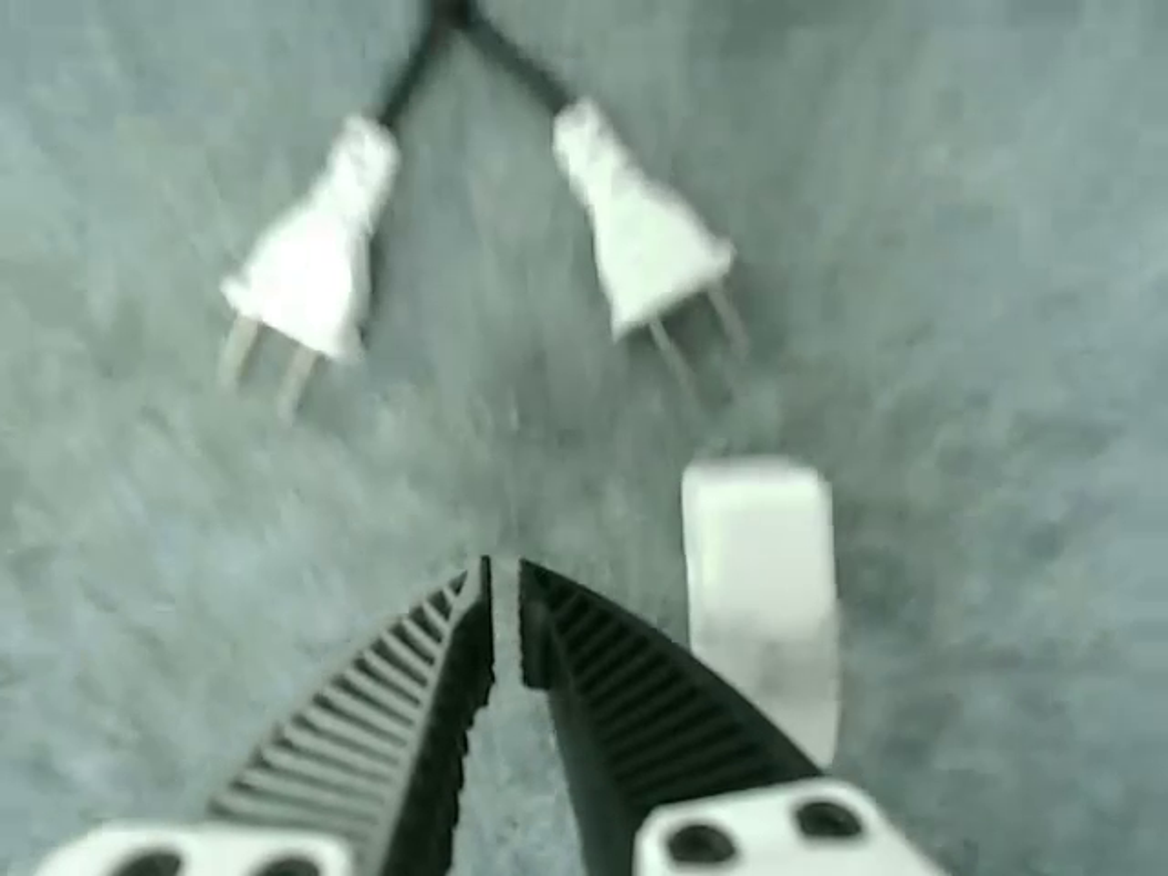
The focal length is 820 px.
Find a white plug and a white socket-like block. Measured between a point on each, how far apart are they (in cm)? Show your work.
White plug: pixel (302, 283), depth ~ 15.2 cm
White socket-like block: pixel (756, 515), depth ~ 14.3 cm
Difference across the image ~ 9.2 cm
Depth difference = 15.2 - 14.3 = 0.9 cm
Straight-line distance = sqrt(difference across the image**2 + depth difference**2) = sqrt(9.2**2 + 0.9**2) = 9.2 cm
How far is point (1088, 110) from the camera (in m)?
0.16
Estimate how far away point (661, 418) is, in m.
0.16
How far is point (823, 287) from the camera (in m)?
0.16
